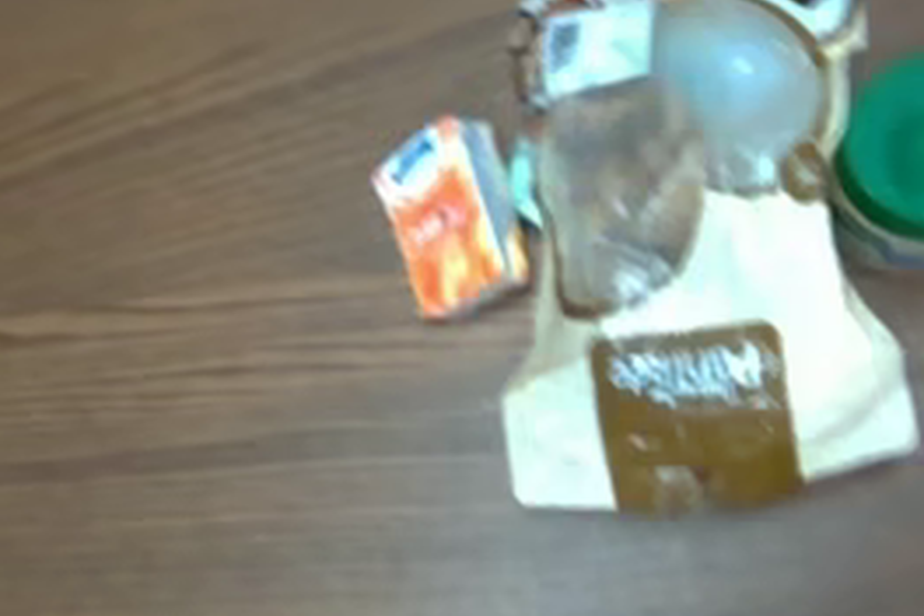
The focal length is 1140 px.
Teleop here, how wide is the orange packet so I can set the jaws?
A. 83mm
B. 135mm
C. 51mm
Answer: C. 51mm
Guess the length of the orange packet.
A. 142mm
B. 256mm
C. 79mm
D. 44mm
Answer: C. 79mm
